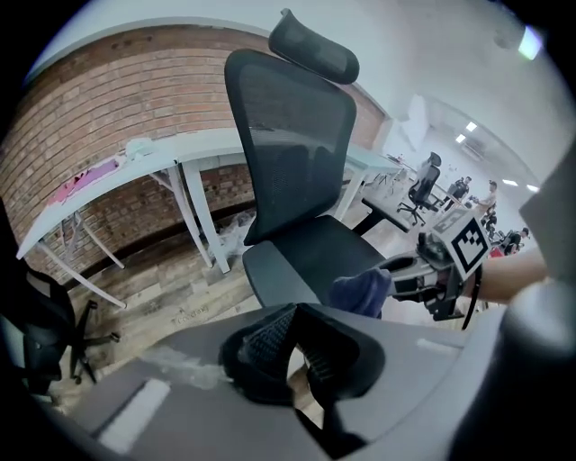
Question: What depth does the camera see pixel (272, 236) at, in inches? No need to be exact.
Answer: 20 inches or so.

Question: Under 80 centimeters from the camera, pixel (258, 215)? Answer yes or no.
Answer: Yes.

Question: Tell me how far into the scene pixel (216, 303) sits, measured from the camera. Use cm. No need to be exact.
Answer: 71 centimeters or so.

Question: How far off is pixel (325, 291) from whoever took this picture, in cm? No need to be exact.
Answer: I'd say 41 centimeters.

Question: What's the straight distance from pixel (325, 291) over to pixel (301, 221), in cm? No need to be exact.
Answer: Roughly 29 centimeters.

